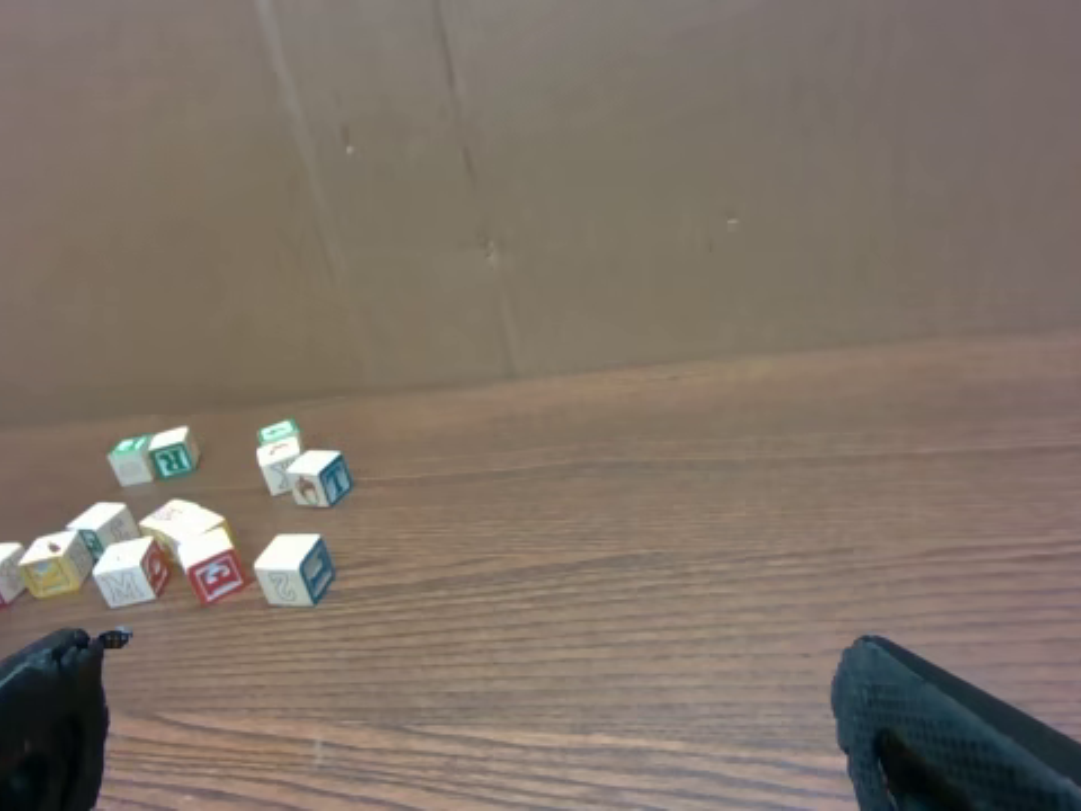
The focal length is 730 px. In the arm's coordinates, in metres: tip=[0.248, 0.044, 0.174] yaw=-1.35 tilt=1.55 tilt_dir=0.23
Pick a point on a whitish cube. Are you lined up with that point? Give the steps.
Whitish cube: pixel (296, 573)
Spot straight below the gripper: below the picture
Offset right in the picture ≈ -0.146 m
Offset up in the picture ≈ 0.256 m
Picture right, in the arm's axes = (cos(yaw), sin(yaw)) = (cos(-1.35), sin(-1.35)) = (0.219, -0.976)
Picture up, in the arm's axes = (-sin(yaw), cos(yaw)) = (0.976, 0.219)
Move = offset right * picture right + offset up * picture up = -0.146 * (0.219, -0.976) + 0.256 * (0.976, 0.219) = (0.218, 0.199) m
New position = tip + move = (0.248, 0.044) + (0.218, 0.199) = (0.466, 0.243) m
Length of the move = sqrt(0.218^2 + 0.199^2) = 0.295 m
Lined up (within 0.02 m)? 0.295 >= 0.02, so no
